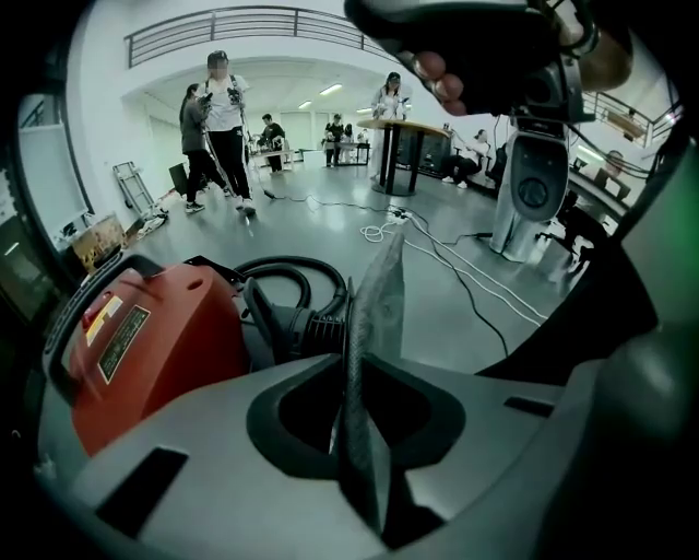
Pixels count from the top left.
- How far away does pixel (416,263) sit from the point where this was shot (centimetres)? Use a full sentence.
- The z-distance from the camera to pixel (416,263) is 83.1 centimetres.
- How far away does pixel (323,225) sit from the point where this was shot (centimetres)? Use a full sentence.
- The z-distance from the camera to pixel (323,225) is 113.4 centimetres.
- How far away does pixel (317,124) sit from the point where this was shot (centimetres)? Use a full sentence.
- The z-distance from the camera to pixel (317,124) is 603.9 centimetres.
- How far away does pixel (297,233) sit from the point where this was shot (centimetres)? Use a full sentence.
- The z-distance from the camera to pixel (297,233) is 104.9 centimetres.
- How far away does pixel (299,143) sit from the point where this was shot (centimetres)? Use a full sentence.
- The z-distance from the camera to pixel (299,143) is 651.4 centimetres.
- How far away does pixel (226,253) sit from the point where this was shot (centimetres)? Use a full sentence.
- The z-distance from the camera to pixel (226,253) is 88.7 centimetres.
